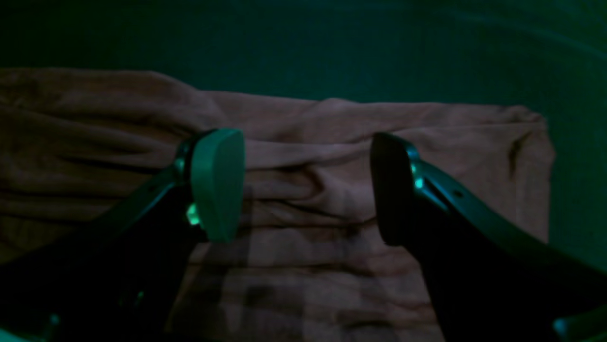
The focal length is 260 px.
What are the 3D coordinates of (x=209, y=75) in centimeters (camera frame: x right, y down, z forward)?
(-7.5, -7.5, 20.4)

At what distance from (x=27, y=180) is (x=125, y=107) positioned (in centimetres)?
7.5

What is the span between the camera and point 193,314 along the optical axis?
0.156 meters

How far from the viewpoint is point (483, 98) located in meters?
0.200

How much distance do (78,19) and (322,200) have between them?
0.252 meters

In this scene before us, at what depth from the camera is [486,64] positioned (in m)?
0.206

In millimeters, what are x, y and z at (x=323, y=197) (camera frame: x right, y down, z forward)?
(12, 16, 165)

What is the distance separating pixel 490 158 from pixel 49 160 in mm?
303

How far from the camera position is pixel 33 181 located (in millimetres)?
164

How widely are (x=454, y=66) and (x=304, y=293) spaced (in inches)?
7.97

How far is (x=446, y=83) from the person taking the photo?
20.2cm

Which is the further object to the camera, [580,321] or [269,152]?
[269,152]

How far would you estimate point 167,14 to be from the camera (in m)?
0.216

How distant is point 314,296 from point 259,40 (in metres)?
0.194

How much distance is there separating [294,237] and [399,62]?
0.516 ft

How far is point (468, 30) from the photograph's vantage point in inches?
8.33

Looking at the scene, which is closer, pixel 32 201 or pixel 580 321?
pixel 580 321

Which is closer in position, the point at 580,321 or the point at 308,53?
the point at 580,321

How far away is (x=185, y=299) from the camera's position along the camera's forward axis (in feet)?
0.517

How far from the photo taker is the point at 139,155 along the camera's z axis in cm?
17.0

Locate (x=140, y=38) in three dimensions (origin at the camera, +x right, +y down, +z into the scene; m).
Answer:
(-0.134, -0.108, 0.211)
